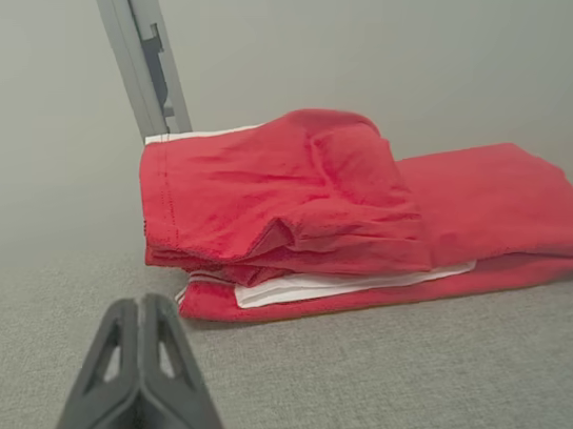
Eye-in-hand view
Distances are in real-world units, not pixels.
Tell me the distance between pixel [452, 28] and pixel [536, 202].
That's roughly 51 centimetres.
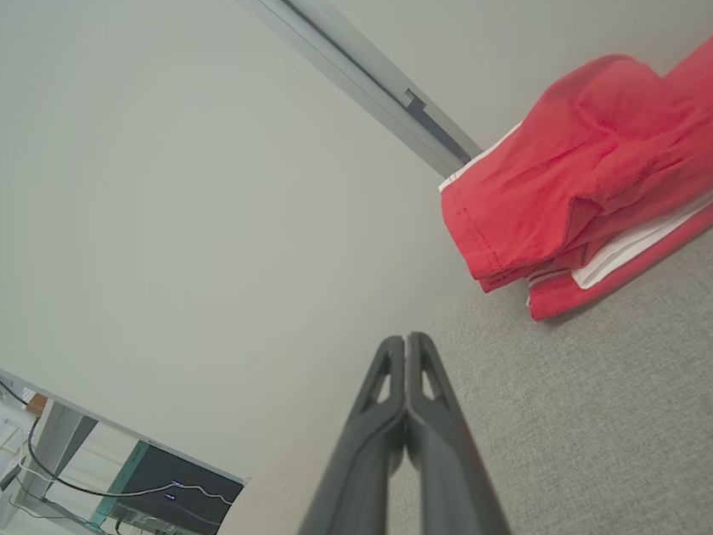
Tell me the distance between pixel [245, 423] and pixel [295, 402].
That's roughly 16 centimetres.
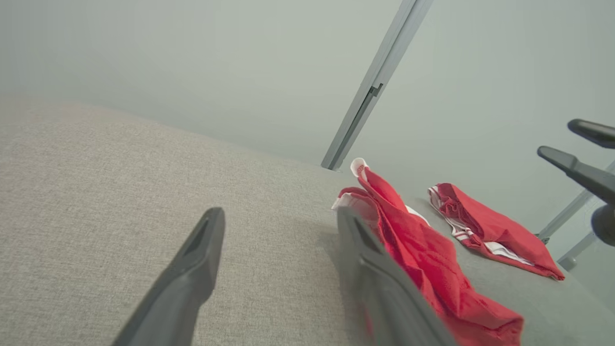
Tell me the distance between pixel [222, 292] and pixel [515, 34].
That's roughly 96 centimetres.
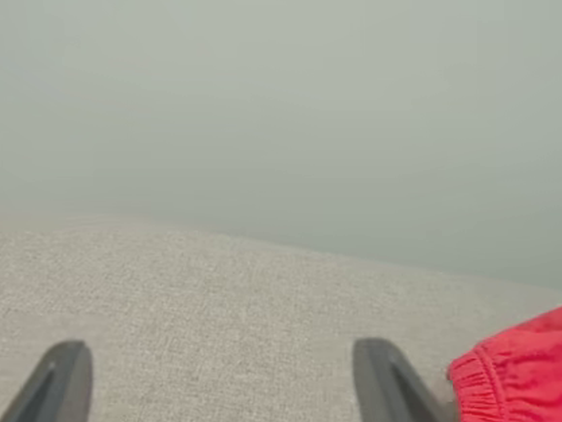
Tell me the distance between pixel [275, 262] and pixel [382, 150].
That's roughly 34 centimetres.
